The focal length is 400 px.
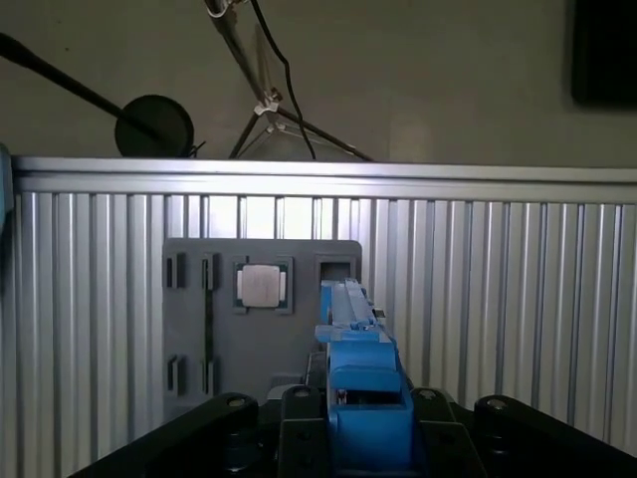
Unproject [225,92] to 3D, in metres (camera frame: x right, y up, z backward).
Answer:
(-0.284, 0.467, -1.202)

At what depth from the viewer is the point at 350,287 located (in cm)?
20.8

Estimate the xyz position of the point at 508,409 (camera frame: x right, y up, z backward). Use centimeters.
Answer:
(5.4, -4.7, -11.2)

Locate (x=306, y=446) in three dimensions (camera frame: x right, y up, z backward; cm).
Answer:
(-0.3, -4.5, -8.8)

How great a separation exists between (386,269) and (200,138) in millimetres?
966

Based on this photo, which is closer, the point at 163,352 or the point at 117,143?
the point at 163,352

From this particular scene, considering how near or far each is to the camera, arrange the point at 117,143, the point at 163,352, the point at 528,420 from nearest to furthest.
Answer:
the point at 528,420 < the point at 163,352 < the point at 117,143

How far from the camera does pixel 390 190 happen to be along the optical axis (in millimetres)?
414

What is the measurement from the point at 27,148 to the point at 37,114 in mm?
113

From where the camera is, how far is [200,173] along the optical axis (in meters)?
0.409

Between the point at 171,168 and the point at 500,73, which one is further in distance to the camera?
the point at 500,73

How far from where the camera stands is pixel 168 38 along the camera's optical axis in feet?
3.943

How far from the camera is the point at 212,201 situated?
1.351 ft

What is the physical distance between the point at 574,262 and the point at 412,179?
0.639ft

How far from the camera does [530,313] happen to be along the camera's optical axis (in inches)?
16.36

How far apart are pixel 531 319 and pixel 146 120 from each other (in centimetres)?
113.8

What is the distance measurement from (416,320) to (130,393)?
0.312 meters

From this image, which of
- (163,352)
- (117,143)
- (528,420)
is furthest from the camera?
(117,143)

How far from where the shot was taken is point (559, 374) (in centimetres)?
41.6

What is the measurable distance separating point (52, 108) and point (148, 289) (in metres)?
1.137

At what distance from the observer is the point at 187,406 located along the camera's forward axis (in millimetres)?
404

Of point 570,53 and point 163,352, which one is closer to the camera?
point 163,352

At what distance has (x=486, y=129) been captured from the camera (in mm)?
1212
